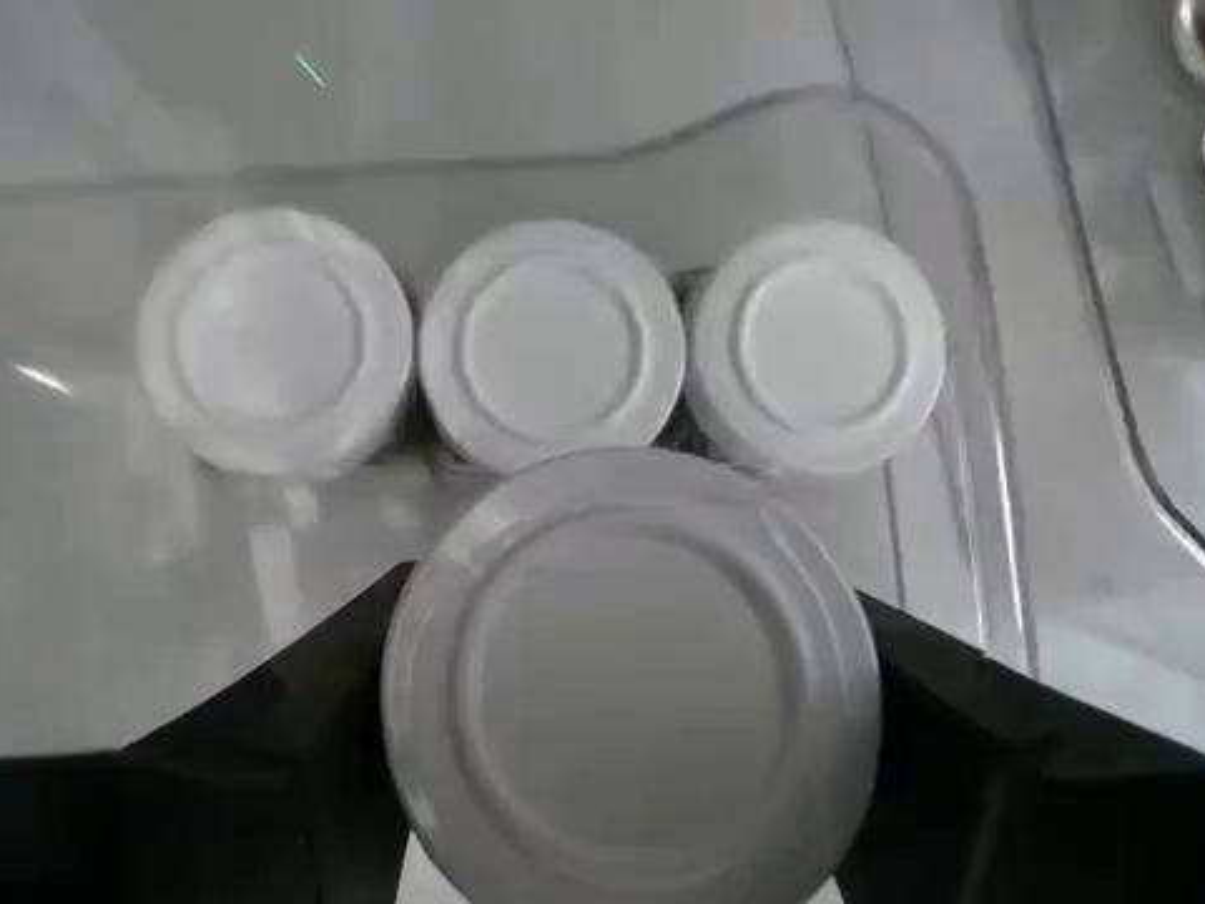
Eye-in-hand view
Query: What is the distance between the camera and the white-lidded jar @ 277,317? Tell me briefly.
Result: About 5.2 in from the camera.
Query: What would you say the width of the white-lidded jar @ 277,317 is? Tell me briefly.
Result: It's about 1.7 in across.
